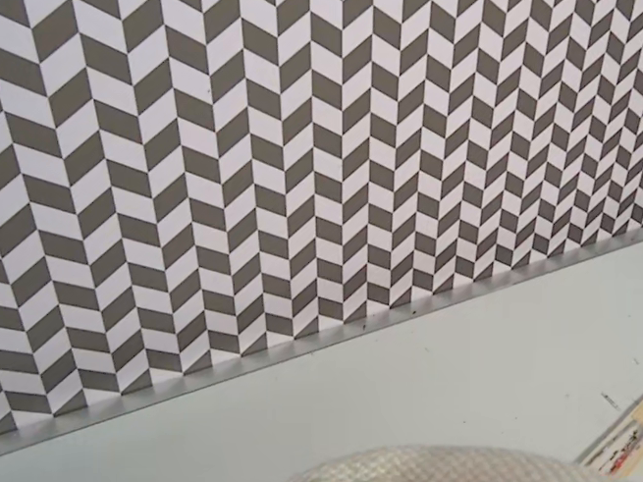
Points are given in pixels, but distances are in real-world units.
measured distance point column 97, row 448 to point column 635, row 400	44.0 cm
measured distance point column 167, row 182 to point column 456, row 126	24.7 cm
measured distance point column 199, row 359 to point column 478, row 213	28.7 cm
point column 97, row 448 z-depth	52.1 cm
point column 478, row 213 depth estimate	62.7 cm
